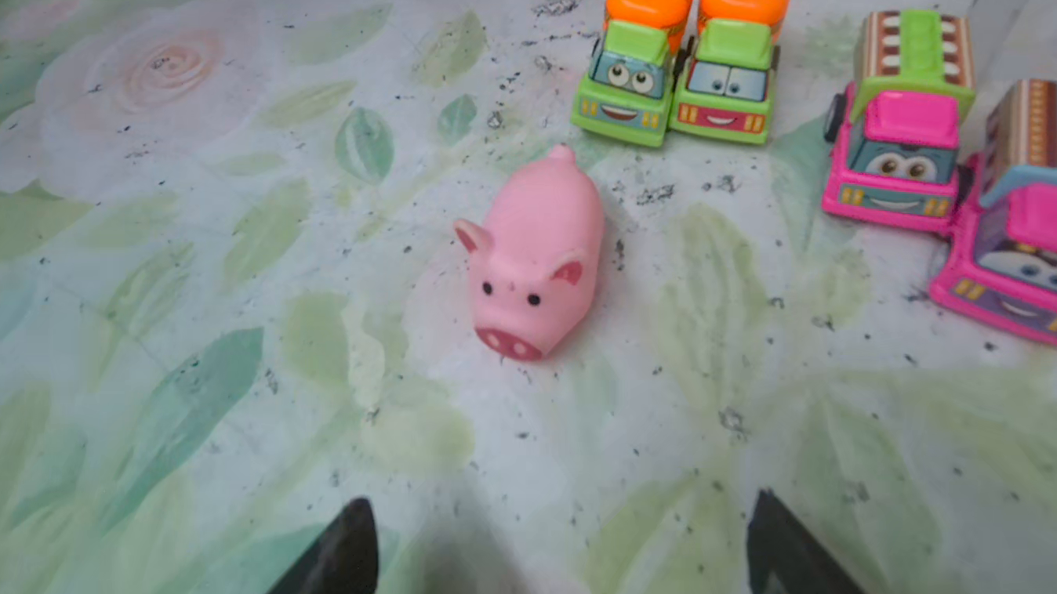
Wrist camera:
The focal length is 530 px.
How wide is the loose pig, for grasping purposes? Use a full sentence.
From the image, the width of the loose pig is estimated at 37 mm.
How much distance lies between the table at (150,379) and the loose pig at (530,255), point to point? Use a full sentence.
As the crow flies, the table to the loose pig is 108 mm.
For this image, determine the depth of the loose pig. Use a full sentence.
The camera is separated from the loose pig by 118 mm.
